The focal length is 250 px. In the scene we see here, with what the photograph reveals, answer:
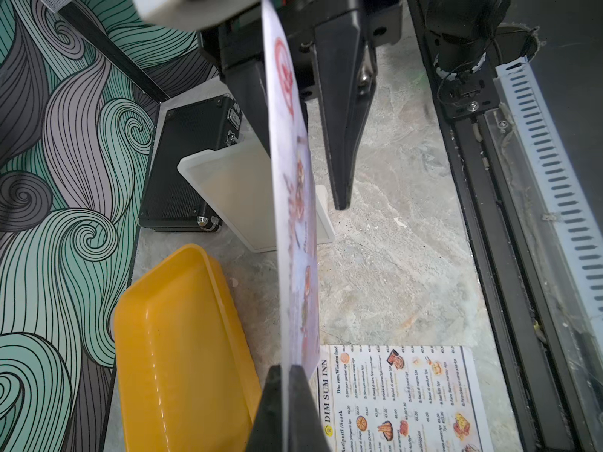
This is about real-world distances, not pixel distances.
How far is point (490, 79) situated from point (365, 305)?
38.4cm

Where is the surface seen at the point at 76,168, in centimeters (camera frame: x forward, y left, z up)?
(56.1, 53.1, 12.7)

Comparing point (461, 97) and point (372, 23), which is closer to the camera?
point (372, 23)

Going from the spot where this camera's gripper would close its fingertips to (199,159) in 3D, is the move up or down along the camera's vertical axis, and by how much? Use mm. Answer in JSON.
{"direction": "up", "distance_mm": 135}

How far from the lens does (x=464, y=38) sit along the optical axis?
0.383 metres

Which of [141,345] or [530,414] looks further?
[141,345]

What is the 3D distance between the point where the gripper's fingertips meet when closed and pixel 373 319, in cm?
32.8

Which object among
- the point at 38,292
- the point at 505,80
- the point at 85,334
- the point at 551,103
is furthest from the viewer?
the point at 85,334

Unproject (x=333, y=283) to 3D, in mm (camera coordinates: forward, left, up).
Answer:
(427, -51, -91)

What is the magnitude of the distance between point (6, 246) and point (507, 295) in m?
0.818

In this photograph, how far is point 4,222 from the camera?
0.435 m

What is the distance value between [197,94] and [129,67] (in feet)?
0.660

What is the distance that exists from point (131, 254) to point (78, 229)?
133mm

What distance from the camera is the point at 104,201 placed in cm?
60.9

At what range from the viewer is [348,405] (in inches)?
14.64

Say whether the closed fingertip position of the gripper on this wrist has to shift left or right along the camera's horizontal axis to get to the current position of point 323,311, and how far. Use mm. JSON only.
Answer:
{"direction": "right", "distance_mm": 41}

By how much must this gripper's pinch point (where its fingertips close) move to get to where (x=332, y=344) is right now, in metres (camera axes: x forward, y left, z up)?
(0.306, -0.055, -0.122)

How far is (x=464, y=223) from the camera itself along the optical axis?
38.6 centimetres

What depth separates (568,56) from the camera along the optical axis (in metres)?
0.401

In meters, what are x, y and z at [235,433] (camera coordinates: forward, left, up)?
(0.414, 0.113, -0.328)

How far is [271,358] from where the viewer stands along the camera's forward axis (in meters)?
0.429

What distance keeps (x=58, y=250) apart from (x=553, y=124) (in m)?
0.895

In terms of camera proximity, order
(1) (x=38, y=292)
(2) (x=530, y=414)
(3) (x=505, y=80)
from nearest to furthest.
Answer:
(2) (x=530, y=414)
(3) (x=505, y=80)
(1) (x=38, y=292)

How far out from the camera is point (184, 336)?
1.646 ft

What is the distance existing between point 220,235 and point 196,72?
1.782ft

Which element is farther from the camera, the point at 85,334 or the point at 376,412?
the point at 85,334

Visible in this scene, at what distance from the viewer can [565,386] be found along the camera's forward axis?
0.993ft
